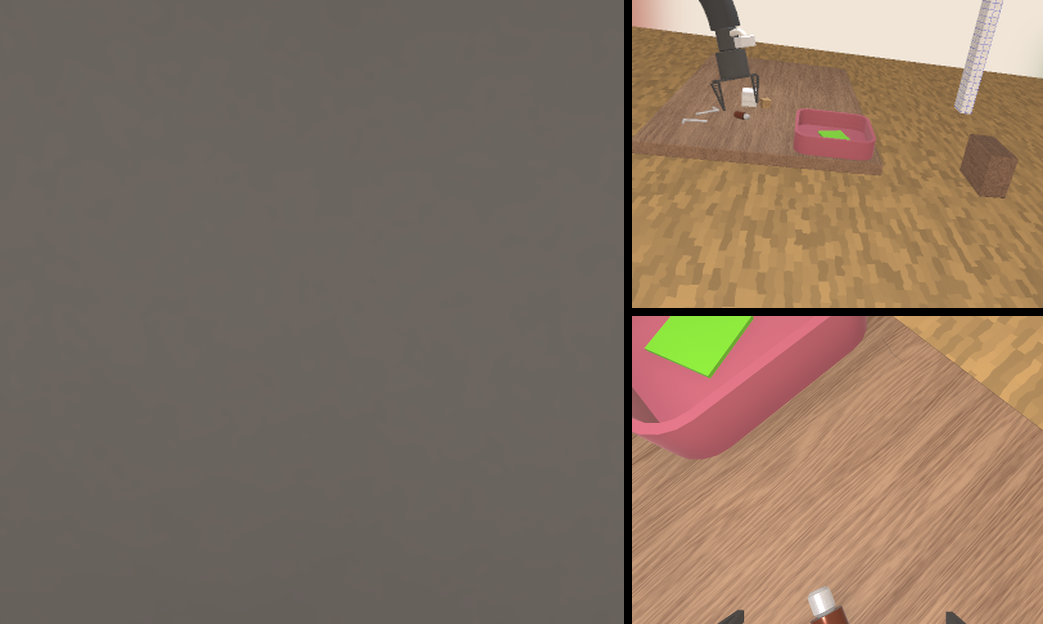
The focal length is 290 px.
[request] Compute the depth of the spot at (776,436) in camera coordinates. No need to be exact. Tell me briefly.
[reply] Close to 213 mm.
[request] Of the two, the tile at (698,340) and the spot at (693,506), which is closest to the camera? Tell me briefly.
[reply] Pretty sure it's the spot at (693,506).
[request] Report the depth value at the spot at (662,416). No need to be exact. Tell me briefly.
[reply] 227 mm, roughly.
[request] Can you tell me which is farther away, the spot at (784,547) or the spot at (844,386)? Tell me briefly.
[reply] The spot at (844,386) is deeper.
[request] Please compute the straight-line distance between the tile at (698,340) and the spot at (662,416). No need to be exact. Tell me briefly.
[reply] Just about 67 mm.
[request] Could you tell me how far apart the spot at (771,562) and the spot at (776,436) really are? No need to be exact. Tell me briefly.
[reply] About 88 mm.
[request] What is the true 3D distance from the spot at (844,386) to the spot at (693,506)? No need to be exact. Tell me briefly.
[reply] roughly 137 mm
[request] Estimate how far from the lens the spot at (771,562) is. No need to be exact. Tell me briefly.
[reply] 187 mm from the camera.
